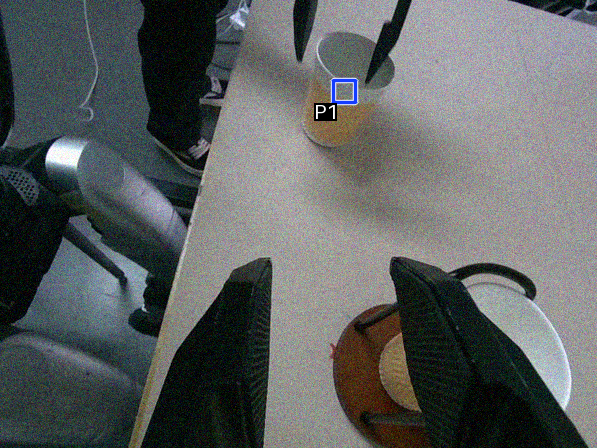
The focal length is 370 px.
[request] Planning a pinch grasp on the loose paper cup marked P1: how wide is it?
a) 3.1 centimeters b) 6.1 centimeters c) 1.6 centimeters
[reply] b) 6.1 centimeters
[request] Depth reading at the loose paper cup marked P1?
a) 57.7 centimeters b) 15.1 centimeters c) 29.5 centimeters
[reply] c) 29.5 centimeters
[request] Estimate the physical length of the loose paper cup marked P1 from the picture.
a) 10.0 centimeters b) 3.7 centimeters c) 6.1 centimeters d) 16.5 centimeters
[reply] a) 10.0 centimeters
